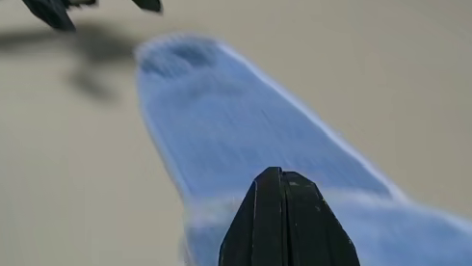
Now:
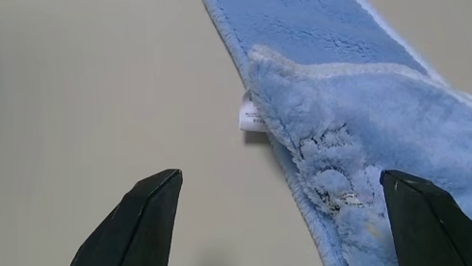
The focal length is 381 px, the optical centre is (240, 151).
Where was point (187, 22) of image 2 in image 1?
[133, 155]
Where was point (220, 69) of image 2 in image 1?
[169, 206]
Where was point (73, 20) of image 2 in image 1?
[14, 168]
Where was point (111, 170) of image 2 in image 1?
out of view
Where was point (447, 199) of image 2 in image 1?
on the gripper
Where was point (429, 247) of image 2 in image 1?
on the gripper
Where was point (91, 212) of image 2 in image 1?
out of view
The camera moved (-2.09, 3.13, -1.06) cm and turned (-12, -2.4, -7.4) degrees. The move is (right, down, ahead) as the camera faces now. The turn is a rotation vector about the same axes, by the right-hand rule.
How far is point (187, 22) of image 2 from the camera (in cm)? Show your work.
Same point in image 1: (133, 155)
Lens distortion: small
Corrected for the turn = (133, 155) rotated by (12, 2.4, 7.4) degrees = (153, 62)
Disparity in y = 62 - 22 = 40 px
Pixels from centre = 62 - 151 = -89 px
Depth = (focal length * move down - pixels from centre * move ahead) / disparity = (381 * 3.13 - (-89) * (-1.06)) / 40 = (1192.53 - 94.34) / 40 = 1098.19 / 40 = 27.5 cm
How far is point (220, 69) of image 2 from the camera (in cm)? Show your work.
Same point in image 1: (169, 206)
Lens distortion: small
Corrected for the turn = (169, 206) rotated by (12, 2.4, 7.4) degrees = (184, 117)
Disparity in y = 117 - 69 = 48 px
Pixels from centre = 117 - 151 = -34 px
Depth = (focal length * move down - pixels from centre * move ahead) / disparity = (381 * 3.13 - (-34) * (-1.06)) / 48 = (1192.53 - 36.04) / 48 = 1156.49 / 48 = 24.1 cm
